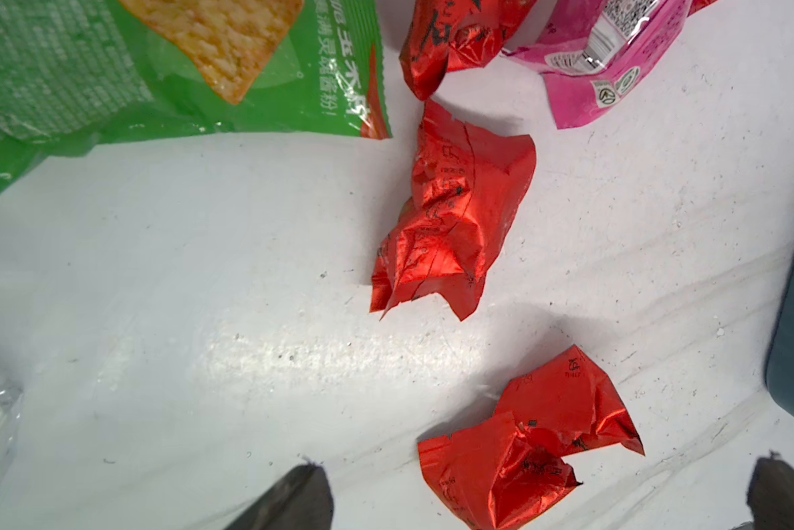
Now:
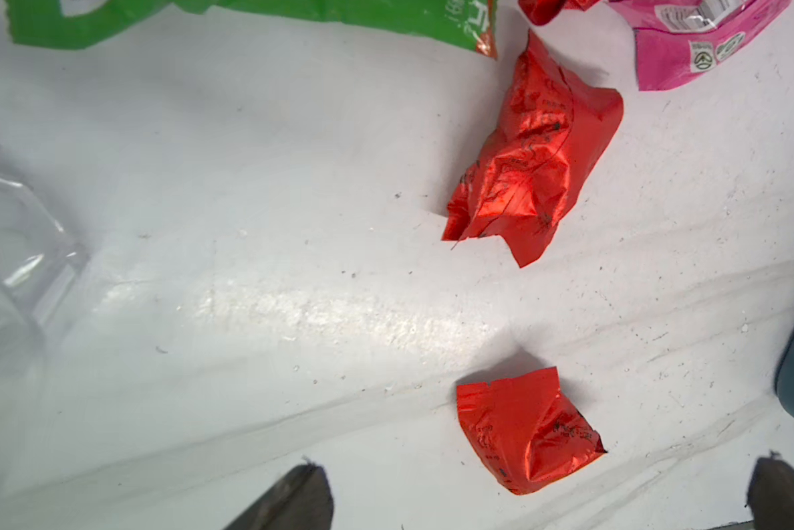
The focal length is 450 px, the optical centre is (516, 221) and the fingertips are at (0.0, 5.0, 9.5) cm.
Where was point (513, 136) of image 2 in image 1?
[419, 205]
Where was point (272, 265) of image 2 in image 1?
[206, 363]
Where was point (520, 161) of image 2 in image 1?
[430, 228]
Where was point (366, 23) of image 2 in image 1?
[252, 128]
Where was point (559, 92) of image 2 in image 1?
[458, 157]
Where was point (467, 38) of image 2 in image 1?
[350, 127]
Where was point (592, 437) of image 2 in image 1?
[563, 472]
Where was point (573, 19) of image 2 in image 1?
[476, 75]
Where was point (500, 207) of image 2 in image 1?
[424, 271]
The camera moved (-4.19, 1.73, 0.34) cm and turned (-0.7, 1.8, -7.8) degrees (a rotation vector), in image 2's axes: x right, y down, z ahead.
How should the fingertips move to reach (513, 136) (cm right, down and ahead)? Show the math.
Same point in image 1: (419, 205)
Lens distortion: small
Corrected for the turn = (419, 205) rotated by (0.7, -1.8, 7.8) degrees = (408, 185)
Shift in x = 408 - 513 = -105 px
Pixels from centre = 408 - 516 = -108 px
Depth = (focal length × move right - pixels from centre × move ahead) / shift = (450 × (-4.19) - (-108) × 0.34) / (-105) = (-1885.5 - (-36.72)) / (-105) = -1848.78 / (-105) = 17.6 cm
Right of the camera ≈ -0.1 cm
Down from the camera ≈ -3.1 cm
Offset = (right, down, depth) - fingertips = (-0.1, -3.1, 17.6) - (0.0, 5.0, 9.5) = (-0.1, -8.1, 8.1) cm
If I closed now, would that point be between the fingertips? no
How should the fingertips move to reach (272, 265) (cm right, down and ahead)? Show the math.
Same point in image 1: (206, 363)
Lens distortion: small
Corrected for the turn = (206, 363) rotated by (0.7, -1.8, 7.8) degrees = (169, 315)
Shift in x = 169 - 272 = -103 px
Pixels from centre = 169 - 516 = -347 px
Depth = (focal length × move right - pixels from centre × move ahead) / shift = (450 × (-4.19) - (-347) × 0.34) / (-103) = (-1885.5 - (-117.98)) / (-103) = -1767.52 / (-103) = 17.2 cm
Right of the camera = (x - centre x) × depth / focal length = (272 - 516) × 17.2 / 450 = -9.3 cm
Down from the camera = (y - centre y) × depth / focal length = (265 - 221) × 17.2 / 450 = 1.7 cm
Offset = (right, down, depth) - fingertips = (-9.3, 1.7, 17.2) - (0.0, 5.0, 9.5) = (-9.3, -3.3, 7.7) cm
If I closed now, would that point be between the fingertips? no
